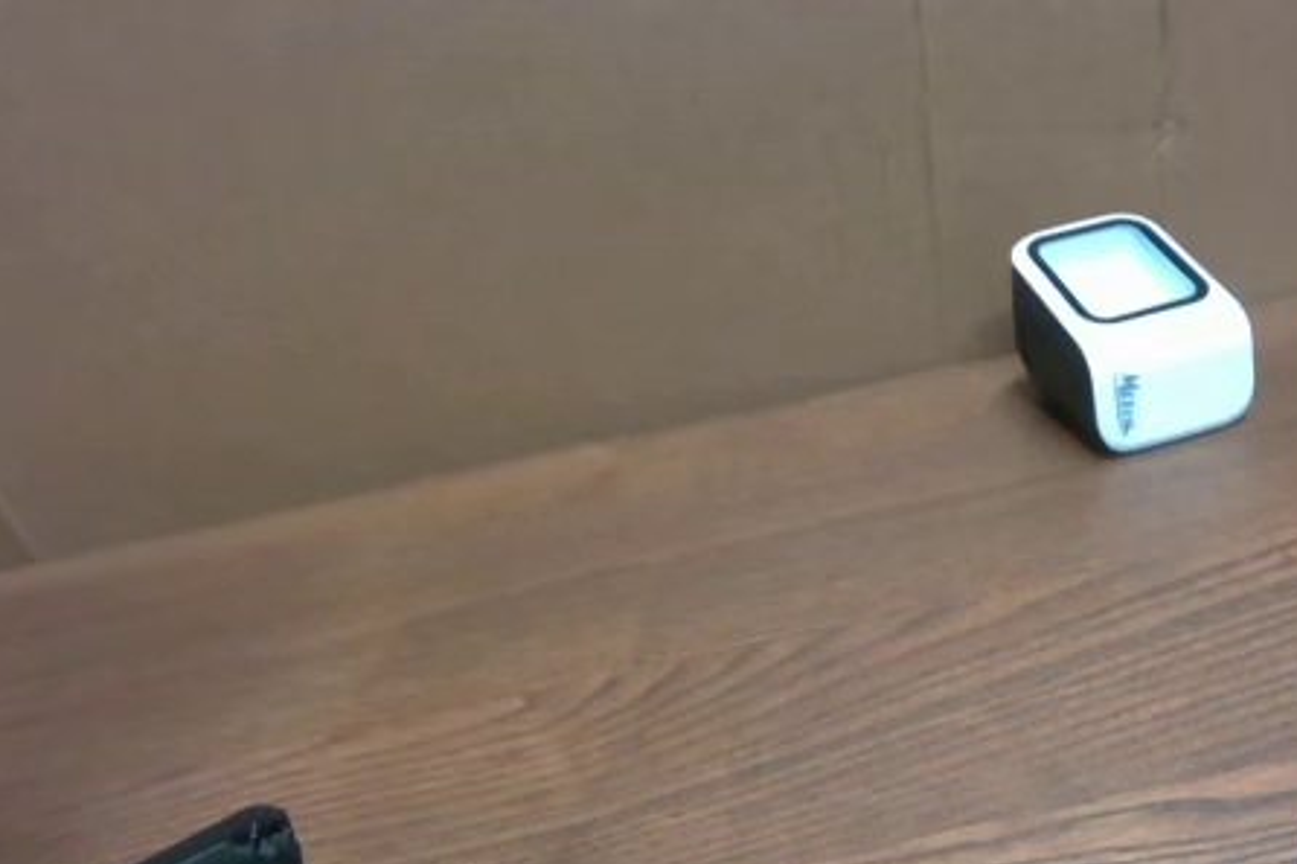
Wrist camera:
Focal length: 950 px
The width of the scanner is 113 millimetres.
